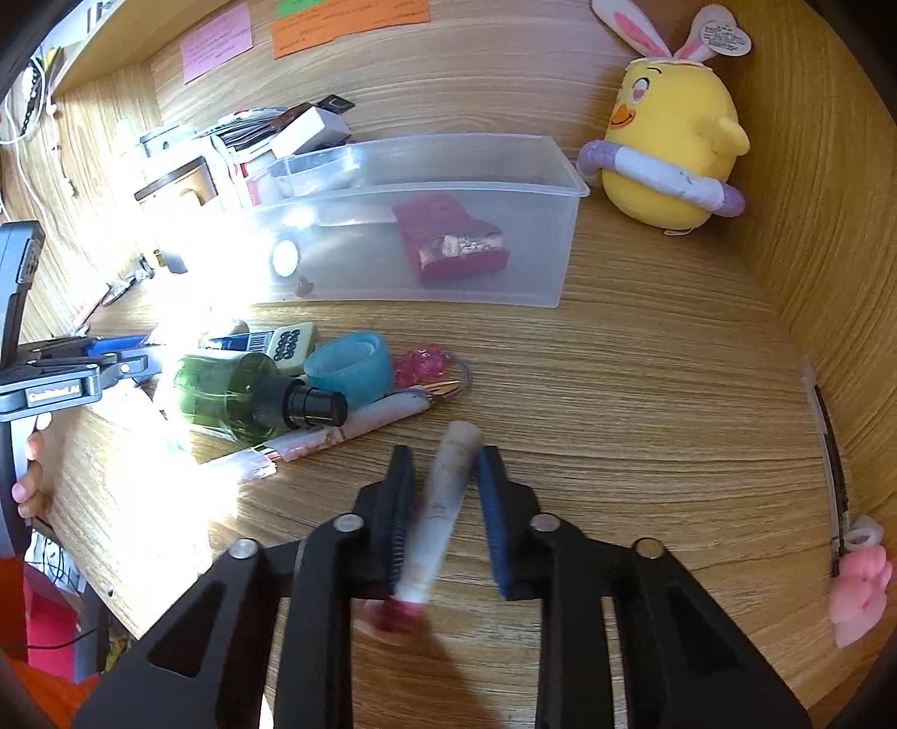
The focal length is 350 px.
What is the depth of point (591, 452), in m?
0.130
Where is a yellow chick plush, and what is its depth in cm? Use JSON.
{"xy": [674, 140], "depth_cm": 17.4}
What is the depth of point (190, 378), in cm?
13.6
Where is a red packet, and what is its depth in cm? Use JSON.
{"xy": [447, 244], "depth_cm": 16.9}
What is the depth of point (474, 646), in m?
0.085
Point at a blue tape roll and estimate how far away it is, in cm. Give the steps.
Position in the image: (369, 370)
Edges: (313, 386), (389, 357)
Span in the image = sqrt((389 - 313)^2 + (386 - 357)^2) = 81 px
Real span: about 3.5 cm
Depth = focal length * real span / span in the image = 350 * 3.5 / 81 = 15.1 cm
